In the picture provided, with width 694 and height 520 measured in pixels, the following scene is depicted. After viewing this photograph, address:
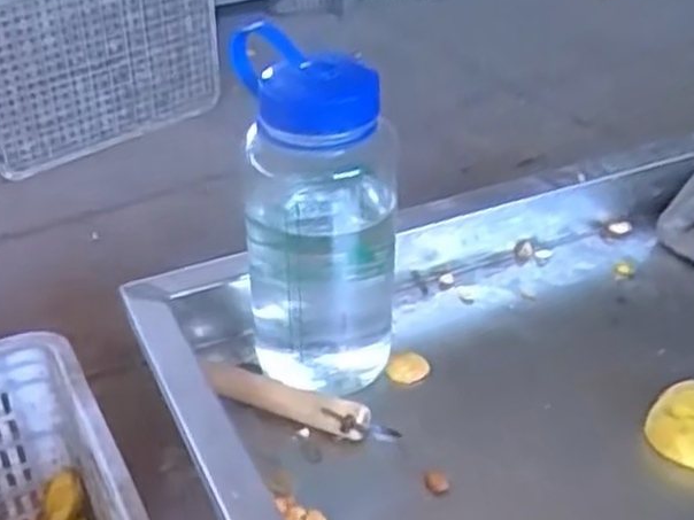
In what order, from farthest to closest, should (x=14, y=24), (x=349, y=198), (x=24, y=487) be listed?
1. (x=14, y=24)
2. (x=24, y=487)
3. (x=349, y=198)

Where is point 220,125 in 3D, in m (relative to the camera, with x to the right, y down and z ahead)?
(-0.260, -0.272, 1.751)

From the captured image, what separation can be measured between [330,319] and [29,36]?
1.137 meters

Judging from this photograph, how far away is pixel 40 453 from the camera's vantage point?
87.5 centimetres

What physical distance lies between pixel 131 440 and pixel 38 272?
445 millimetres

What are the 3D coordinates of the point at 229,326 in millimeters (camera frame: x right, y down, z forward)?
(-85, 48, 613)

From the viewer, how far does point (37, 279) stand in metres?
1.379

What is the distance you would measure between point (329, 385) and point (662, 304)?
24.8 centimetres

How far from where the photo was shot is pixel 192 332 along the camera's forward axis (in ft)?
1.994

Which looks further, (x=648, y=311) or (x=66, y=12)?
(x=66, y=12)

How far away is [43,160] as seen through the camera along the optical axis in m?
1.621

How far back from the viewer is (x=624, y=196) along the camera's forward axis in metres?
0.727

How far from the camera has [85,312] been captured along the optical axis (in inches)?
48.97

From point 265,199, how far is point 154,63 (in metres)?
1.228

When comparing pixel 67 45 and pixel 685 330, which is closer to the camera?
pixel 685 330

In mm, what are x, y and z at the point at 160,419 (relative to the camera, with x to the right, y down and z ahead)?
(-239, 204, 1077)

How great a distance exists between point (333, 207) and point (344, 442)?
0.146 meters

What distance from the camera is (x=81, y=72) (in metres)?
1.597

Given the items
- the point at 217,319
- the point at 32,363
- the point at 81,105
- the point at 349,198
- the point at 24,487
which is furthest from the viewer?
the point at 81,105

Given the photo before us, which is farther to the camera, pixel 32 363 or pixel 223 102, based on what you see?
pixel 223 102

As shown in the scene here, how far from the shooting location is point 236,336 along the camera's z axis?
611 millimetres

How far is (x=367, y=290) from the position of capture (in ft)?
1.916

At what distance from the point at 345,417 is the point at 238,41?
23.0 centimetres
